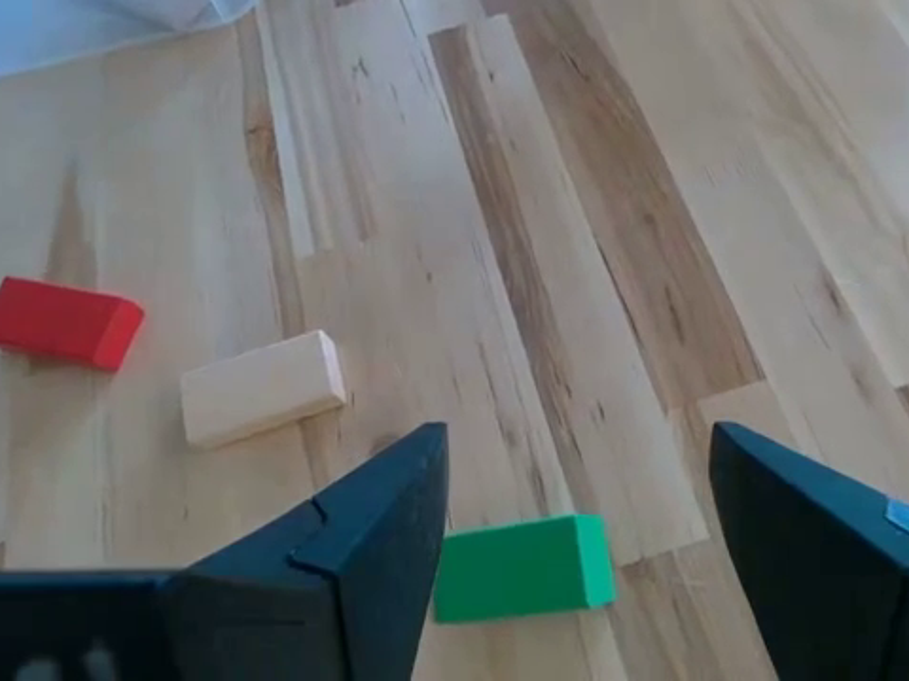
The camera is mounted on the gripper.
Query: Do your fingertips sit left of the plain wood block located at (271, 386)?
Result: No
Query: gripper needs to avoid the green block located at (527, 568) — move left or right?
Result: right
Query: Is the robot hand farther left than the red block located at (48, 320)?
Result: No
Query: If the gripper travels 9 centimetres the way it's pointing, do its fingertips stop short of the point level with the plain wood block located at (271, 386)?
Result: Yes
